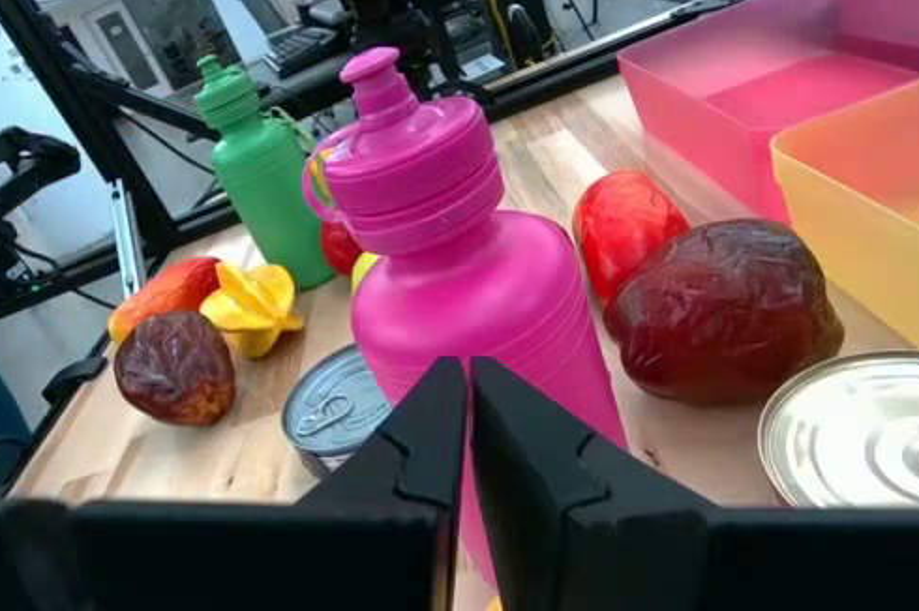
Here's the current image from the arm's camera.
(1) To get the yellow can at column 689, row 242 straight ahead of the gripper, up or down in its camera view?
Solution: Not in the image.
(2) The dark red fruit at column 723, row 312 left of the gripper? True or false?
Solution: False.
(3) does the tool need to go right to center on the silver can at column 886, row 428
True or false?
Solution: True.
